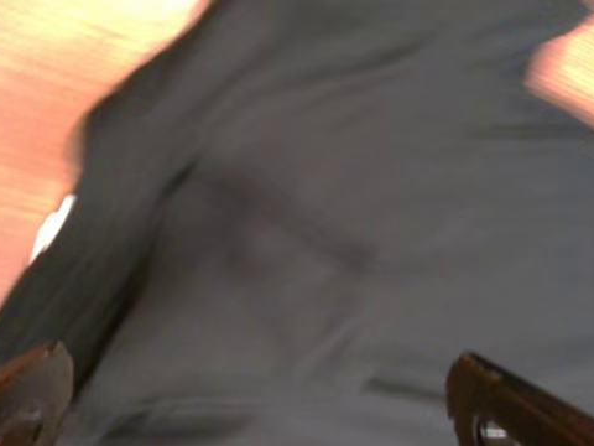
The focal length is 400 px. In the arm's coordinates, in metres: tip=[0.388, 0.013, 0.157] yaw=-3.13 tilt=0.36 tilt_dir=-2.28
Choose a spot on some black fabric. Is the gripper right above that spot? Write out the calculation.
Black fabric: at (350, 217)
Spot straight below the gripper: (198, 229)
Offset right in the image ~ 0.104 m
Offset up in the image ~ 0.004 m
Image right, in the arm's axes = (cos(yaw), sin(yaw)) = (cos(-3.13), sin(-3.13)) = (-1.000, -0.012)
Image up, in the arm's axes = (-sin(yaw), cos(yaw)) = (0.012, -1.000)
Move = offset right * image right + offset up * image up = 0.104 * (-1.000, -0.012) + 0.004 * (0.012, -1.000) = (-0.104, -0.005) m
New position = tip + move = (0.388, 0.013) + (-0.104, -0.005) = (0.284, 0.008) m
Length of the move = sqrt((-0.104)**2 + (-0.005)**2) = 0.104 m
Lined up (within 0.02 m)? 0.104 >= 0.02, so no
